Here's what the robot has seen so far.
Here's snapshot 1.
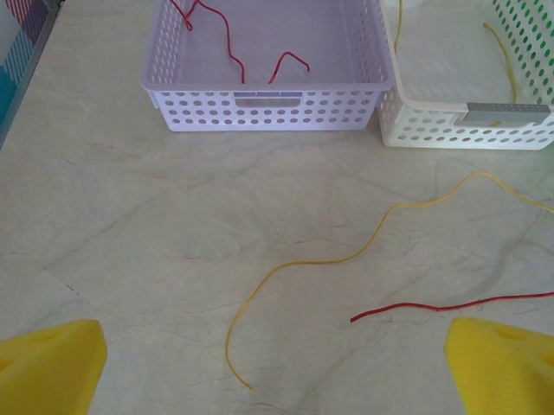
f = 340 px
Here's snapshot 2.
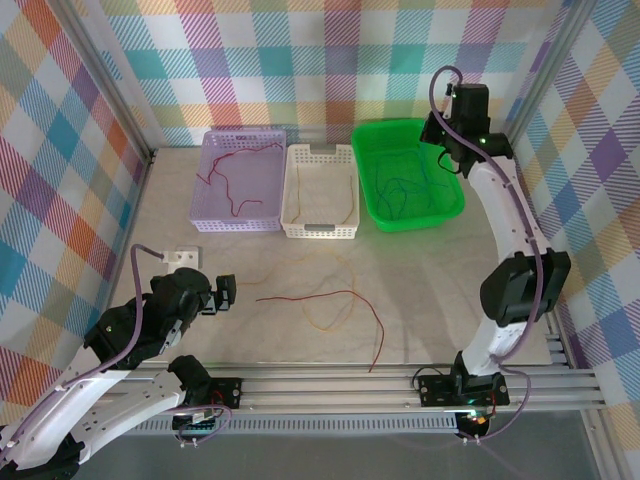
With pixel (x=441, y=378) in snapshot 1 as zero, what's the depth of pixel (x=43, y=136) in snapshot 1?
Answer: Pixel (x=43, y=136) in snapshot 1 is more remote from the camera than pixel (x=441, y=378) in snapshot 1 by 11.0 cm.
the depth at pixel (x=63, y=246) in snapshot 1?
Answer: The range from the camera to pixel (x=63, y=246) in snapshot 1 is 34.2 cm.
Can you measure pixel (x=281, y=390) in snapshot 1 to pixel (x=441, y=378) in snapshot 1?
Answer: The segment joining pixel (x=281, y=390) in snapshot 1 and pixel (x=441, y=378) in snapshot 1 has a length of 14.0 cm.
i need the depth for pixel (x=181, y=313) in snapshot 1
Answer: From the lens, pixel (x=181, y=313) in snapshot 1 is about 31.5 cm away.
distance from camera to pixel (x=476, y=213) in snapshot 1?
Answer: The depth of pixel (x=476, y=213) in snapshot 1 is 36.4 cm.
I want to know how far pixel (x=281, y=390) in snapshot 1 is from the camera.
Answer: From where the picture was taken, pixel (x=281, y=390) in snapshot 1 is about 28.8 cm away.
